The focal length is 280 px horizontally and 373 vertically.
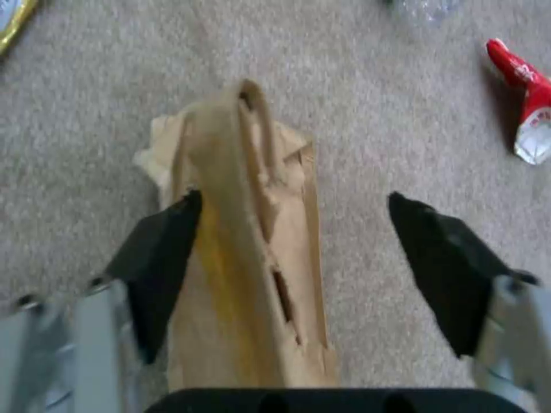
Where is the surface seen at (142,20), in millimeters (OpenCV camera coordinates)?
(-73, -76, 149)

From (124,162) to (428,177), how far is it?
24.2cm

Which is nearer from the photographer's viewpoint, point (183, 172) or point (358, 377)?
point (183, 172)

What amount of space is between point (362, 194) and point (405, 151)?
0.200ft

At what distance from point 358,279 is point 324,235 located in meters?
0.038

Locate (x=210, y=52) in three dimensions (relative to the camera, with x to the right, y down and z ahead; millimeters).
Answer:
(-39, -69, 166)

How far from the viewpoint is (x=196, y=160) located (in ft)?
0.387

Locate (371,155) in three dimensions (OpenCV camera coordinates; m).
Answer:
(0.075, -0.031, 0.220)

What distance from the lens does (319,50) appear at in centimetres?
20.6

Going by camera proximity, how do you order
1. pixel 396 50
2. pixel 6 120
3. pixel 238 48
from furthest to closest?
pixel 396 50
pixel 238 48
pixel 6 120

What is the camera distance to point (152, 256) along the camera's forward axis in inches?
3.22

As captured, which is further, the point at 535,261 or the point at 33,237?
the point at 535,261

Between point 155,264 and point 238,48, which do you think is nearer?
point 155,264

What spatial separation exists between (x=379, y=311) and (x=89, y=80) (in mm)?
212

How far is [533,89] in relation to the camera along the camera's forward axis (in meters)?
0.288

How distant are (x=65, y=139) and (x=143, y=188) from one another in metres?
0.037

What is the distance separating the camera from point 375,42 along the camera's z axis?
0.770 ft

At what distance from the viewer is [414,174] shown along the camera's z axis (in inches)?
9.55

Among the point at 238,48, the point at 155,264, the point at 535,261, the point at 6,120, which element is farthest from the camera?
the point at 535,261

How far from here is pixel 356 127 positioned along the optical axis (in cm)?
21.6

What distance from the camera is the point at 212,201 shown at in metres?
0.117

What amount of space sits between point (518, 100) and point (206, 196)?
41.4cm

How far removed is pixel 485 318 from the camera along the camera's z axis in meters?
0.080
